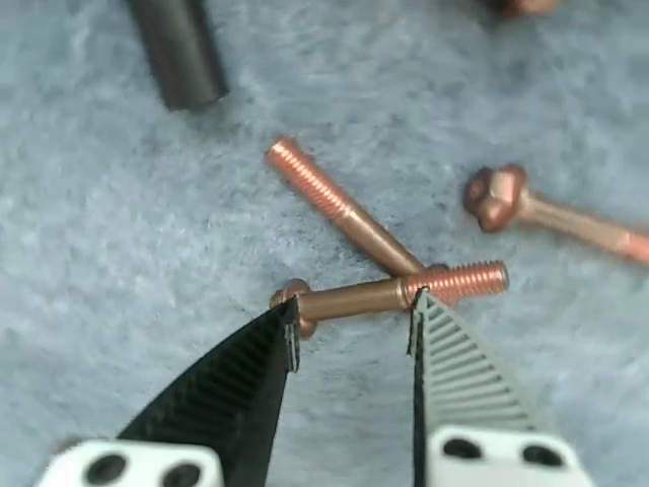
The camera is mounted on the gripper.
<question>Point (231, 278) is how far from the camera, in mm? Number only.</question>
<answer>166</answer>
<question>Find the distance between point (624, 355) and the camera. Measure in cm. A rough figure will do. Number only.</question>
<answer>16</answer>
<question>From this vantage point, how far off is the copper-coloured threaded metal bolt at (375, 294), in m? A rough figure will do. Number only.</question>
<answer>0.15</answer>
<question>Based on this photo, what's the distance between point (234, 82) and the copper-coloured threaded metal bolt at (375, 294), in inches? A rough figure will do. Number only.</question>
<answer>3</answer>
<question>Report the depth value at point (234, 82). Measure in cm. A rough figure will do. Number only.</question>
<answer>13</answer>
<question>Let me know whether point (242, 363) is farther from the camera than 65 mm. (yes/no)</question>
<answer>Yes.</answer>
